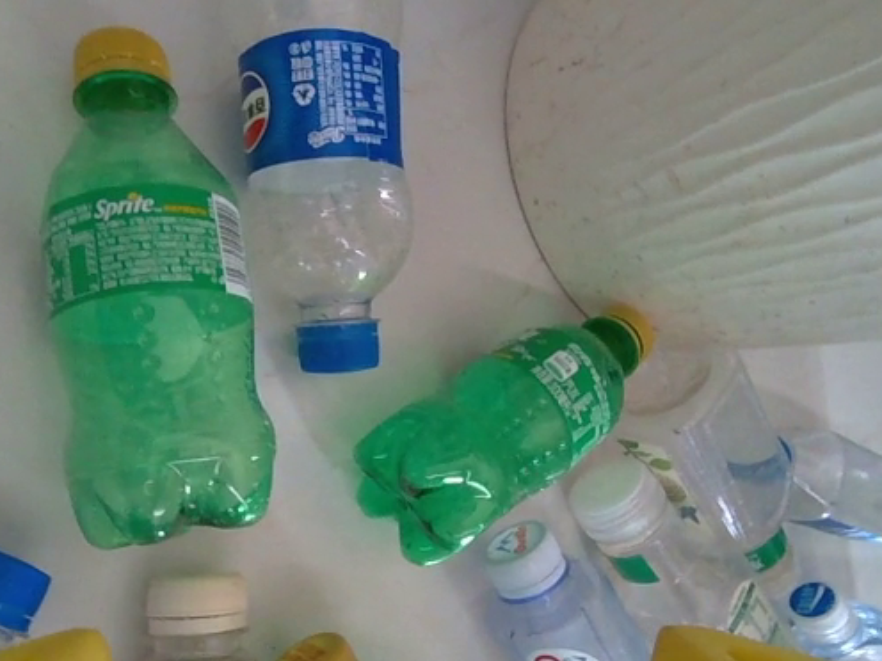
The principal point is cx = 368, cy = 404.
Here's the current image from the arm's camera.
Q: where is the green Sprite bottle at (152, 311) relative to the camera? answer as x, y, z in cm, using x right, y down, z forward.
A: -5.9, -2.5, 19.1
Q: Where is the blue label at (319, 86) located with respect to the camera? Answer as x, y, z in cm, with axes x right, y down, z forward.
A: -1.6, -10.3, 22.6
